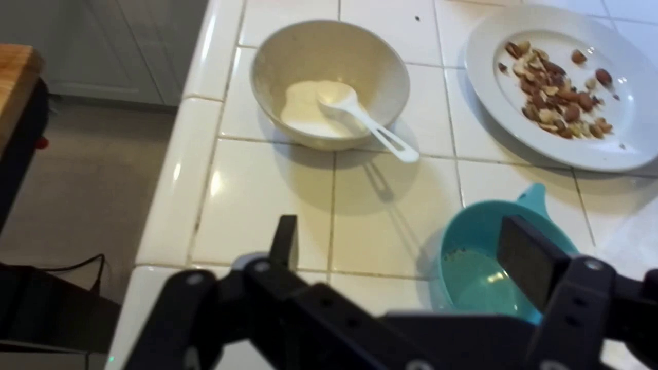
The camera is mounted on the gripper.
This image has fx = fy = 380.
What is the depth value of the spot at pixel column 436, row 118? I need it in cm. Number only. 36.6
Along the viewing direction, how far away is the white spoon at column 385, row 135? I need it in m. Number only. 0.272
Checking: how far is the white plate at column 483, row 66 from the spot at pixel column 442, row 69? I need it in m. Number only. 0.040
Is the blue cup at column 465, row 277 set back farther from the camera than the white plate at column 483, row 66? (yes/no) no
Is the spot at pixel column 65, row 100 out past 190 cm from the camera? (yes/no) no
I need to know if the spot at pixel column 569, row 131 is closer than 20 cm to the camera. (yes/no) no
